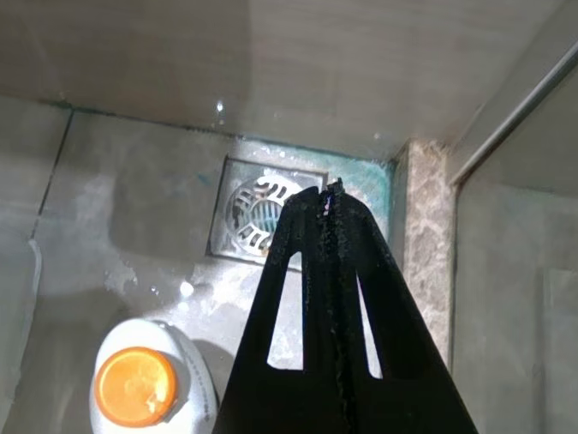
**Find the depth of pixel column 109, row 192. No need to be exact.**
approximately 52 centimeters

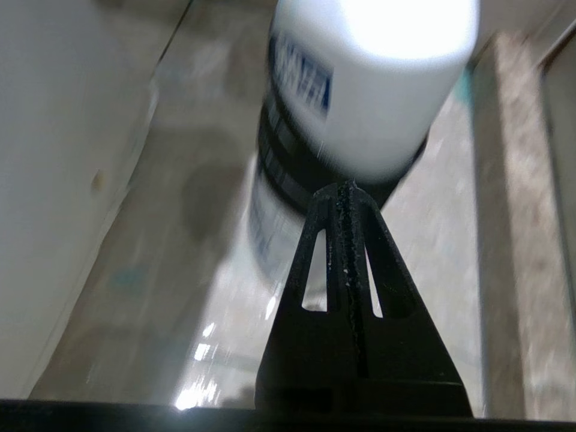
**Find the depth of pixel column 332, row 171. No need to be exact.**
approximately 14 centimeters

